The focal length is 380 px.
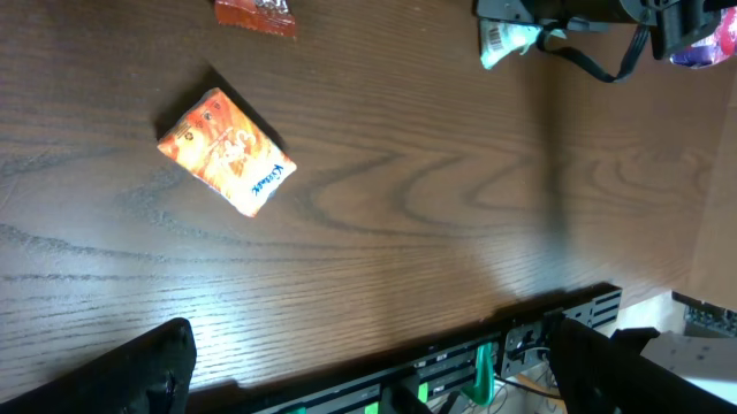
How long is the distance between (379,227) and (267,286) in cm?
11.4

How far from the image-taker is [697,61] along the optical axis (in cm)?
57.2

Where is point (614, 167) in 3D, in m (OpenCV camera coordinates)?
(0.368, -0.062, 0.561)

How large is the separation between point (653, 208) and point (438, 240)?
0.51 meters

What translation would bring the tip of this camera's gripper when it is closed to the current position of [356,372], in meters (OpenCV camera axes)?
(-0.013, 0.125, 0.264)

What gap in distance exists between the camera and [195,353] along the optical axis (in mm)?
99

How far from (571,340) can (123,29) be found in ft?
0.91

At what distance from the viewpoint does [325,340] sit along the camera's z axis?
34.6cm

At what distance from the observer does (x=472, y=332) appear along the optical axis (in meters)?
0.45

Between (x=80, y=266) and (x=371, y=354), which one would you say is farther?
(x=371, y=354)

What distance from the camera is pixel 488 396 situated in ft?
1.47

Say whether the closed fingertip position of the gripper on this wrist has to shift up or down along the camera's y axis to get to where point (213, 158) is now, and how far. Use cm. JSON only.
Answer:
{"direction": "up", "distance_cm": 6.5}

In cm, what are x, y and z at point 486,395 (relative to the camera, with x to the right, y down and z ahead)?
(14.0, 22.6, 44.9)

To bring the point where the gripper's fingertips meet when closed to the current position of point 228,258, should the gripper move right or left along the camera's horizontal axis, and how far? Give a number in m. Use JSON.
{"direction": "left", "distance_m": 0.107}

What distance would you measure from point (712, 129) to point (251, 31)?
89.9 cm

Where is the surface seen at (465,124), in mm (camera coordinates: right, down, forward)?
(98, -86, 385)

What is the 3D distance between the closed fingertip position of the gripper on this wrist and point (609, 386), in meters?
0.05

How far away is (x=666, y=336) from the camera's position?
373mm

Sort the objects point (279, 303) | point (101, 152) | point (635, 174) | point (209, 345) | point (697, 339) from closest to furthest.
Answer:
point (101, 152) → point (209, 345) → point (279, 303) → point (697, 339) → point (635, 174)

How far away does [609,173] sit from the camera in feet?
1.83

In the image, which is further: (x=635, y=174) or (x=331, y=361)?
(x=635, y=174)

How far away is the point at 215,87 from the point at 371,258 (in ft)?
0.65

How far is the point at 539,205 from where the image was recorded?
479 millimetres

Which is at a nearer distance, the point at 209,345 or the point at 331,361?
the point at 209,345

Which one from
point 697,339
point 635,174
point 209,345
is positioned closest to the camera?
point 209,345

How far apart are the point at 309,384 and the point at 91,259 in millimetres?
203

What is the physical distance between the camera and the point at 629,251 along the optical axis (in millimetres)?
646
